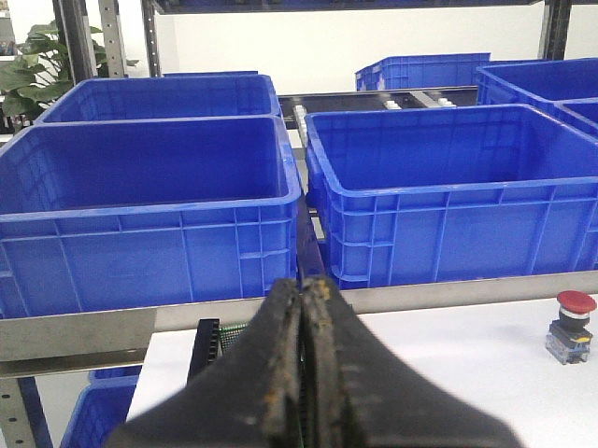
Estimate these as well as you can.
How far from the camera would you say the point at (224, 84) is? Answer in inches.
Maybe 42.4 inches.
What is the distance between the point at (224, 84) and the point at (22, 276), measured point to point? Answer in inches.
25.8 inches or so.
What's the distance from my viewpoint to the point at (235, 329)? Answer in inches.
I'd say 18.4 inches.
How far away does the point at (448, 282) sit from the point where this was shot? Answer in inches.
Its depth is about 24.7 inches.
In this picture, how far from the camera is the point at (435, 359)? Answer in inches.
I'd estimate 21.1 inches.
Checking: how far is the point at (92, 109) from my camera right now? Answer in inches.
Its depth is about 41.3 inches.
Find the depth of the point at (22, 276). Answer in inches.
Estimated at 21.9 inches.
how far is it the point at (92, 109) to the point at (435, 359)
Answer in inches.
Roughly 35.6 inches.
